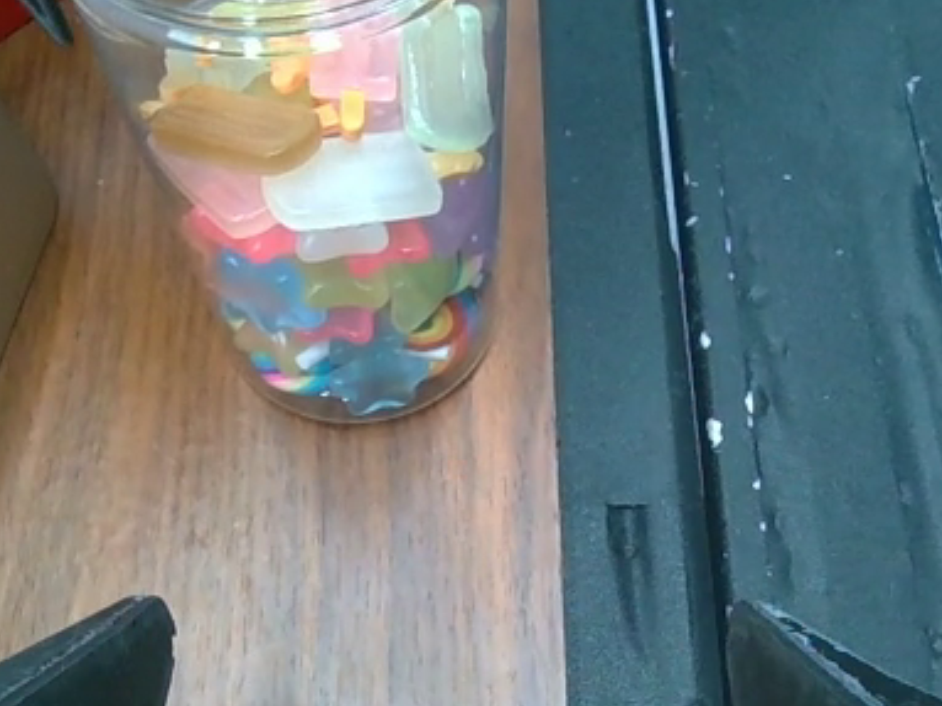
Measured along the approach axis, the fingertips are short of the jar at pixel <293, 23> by 4.8 cm.
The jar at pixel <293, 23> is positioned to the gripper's left.
